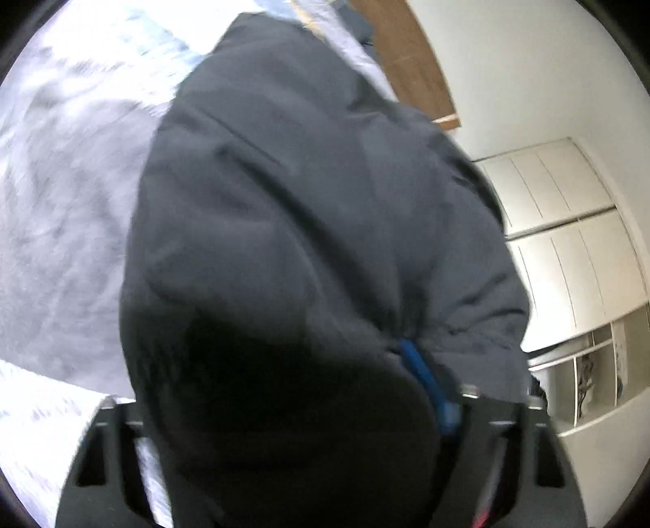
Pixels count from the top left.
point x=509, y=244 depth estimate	4.8 ft
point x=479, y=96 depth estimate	3.9 ft
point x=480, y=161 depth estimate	5.8 ft
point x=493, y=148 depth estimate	5.2 ft
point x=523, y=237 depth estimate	4.6 ft
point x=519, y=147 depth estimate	4.9 ft
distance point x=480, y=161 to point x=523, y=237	2.7 ft
